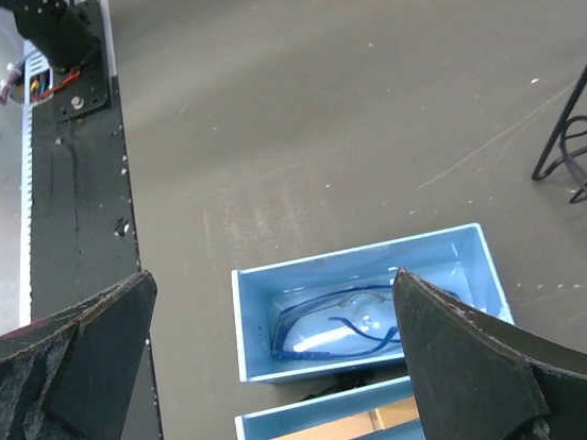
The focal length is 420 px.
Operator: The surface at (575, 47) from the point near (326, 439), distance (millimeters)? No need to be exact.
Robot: Roughly 402 mm.
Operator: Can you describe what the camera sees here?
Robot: A grey surface holds two light blue open bins near the bottom, one with clear and blue safety glasses or goggles inside and the other with something tan in it. Two dark gripper fingers reach in from the lower corners. A black strip with a mounted device and some wires runs along the left side, and a black wire-like object sits at the right edge.
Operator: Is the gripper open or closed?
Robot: The gripper is open.
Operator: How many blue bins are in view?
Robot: There are two blue bins in view.
